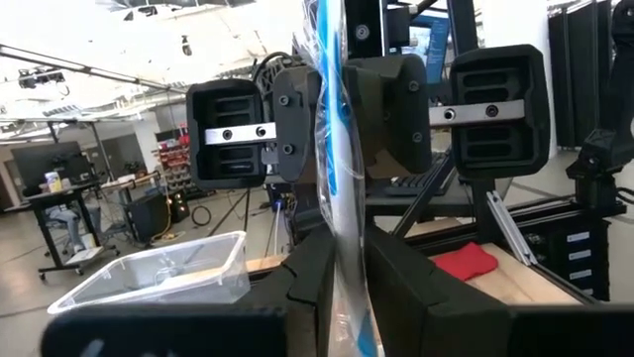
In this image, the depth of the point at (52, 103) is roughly 4.63 m.
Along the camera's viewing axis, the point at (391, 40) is 0.19 m out.
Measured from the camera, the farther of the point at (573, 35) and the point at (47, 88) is the point at (47, 88).
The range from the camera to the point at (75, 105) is 4.72 m.
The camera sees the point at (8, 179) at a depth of 4.17 m.
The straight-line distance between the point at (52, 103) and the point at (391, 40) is 6.02 m.
